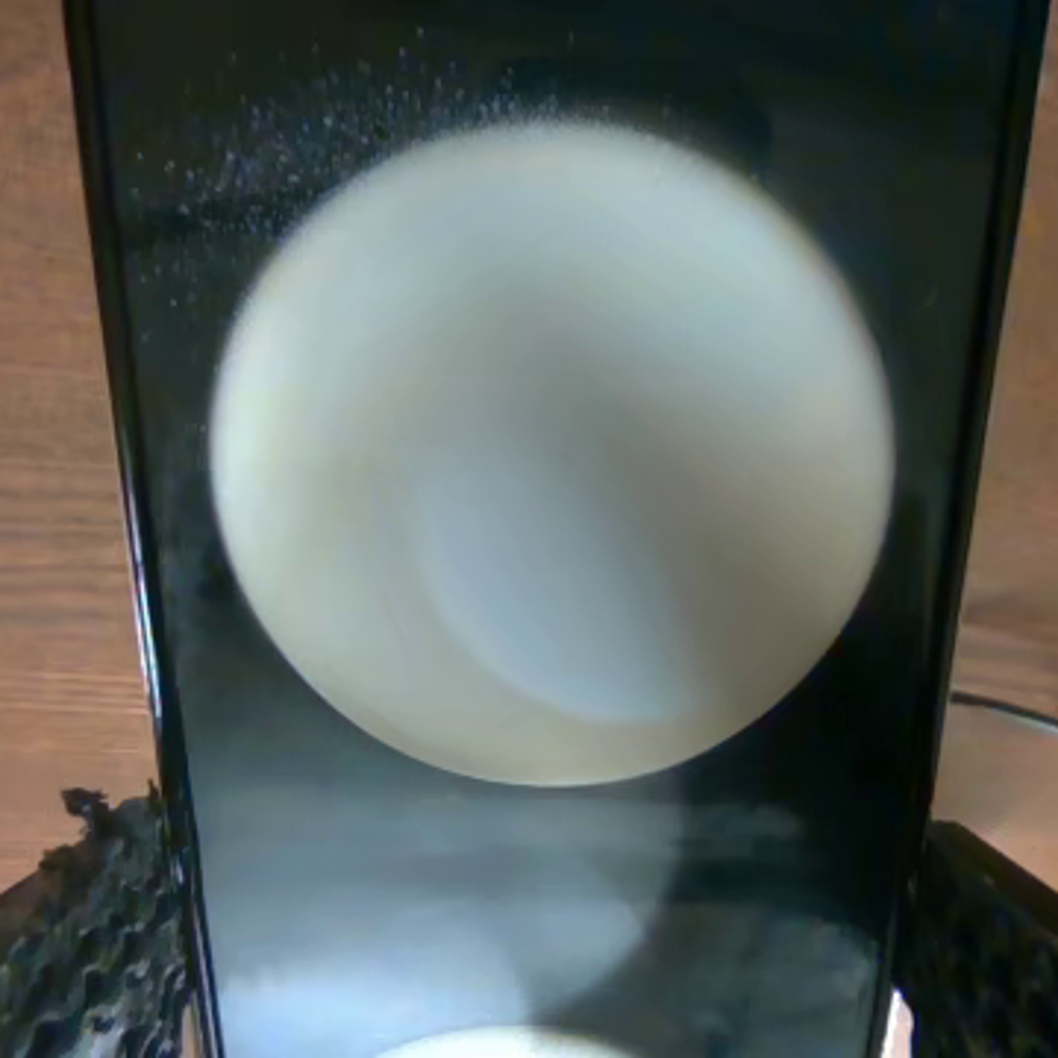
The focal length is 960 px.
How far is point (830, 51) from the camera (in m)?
0.067
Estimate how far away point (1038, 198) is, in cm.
24.2
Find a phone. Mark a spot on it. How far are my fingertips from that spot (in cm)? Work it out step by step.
Where the fingertips would meet: pixel (553, 868), depth ≈ 9.5 cm
Phone: pixel (656, 915), depth ≈ 9.0 cm
Forward = object depth - fingertip depth = 9.0 - 9.5 = -0.5 cm
Right of the fingertips ≈ 1.0 cm
Down from the fingertips ≈ 0.2 cm
Straight-line distance = √(forward² + right² + down²) = √((-0.5)² + 1.0² + 0.2²) = 1.1 cm
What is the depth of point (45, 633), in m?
0.202
